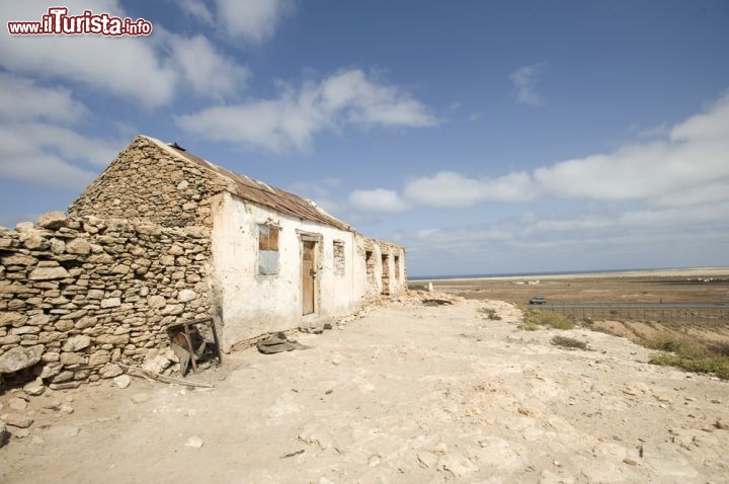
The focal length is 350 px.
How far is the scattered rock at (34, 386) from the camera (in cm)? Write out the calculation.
Edge pixels: (23, 392), (42, 381)
Actual span: about 26.7 cm
Span in the image = sqrt((42 - 23)^2 + (392 - 381)^2) = 22 px
Depth = focal length * actual span / span in the image = 350 * 26.7 / 22 = 424.8 cm
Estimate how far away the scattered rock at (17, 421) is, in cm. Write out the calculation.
Edge pixels: (1, 416), (32, 423)
Actual span: about 33.5 cm
Span in the image = sqrt((32 - 1)^2 + (423 - 416)^2) = 32 px
Depth = focal length * actual span / span in the image = 350 * 33.5 / 32 = 366.4 cm
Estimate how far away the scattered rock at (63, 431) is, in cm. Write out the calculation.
Edge pixels: (46, 433), (80, 430)
Actual span: about 37.3 cm
Span in the image = sqrt((80 - 46)^2 + (433 - 430)^2) = 34 px
Depth = focal length * actual span / span in the image = 350 * 37.3 / 34 = 384.0 cm
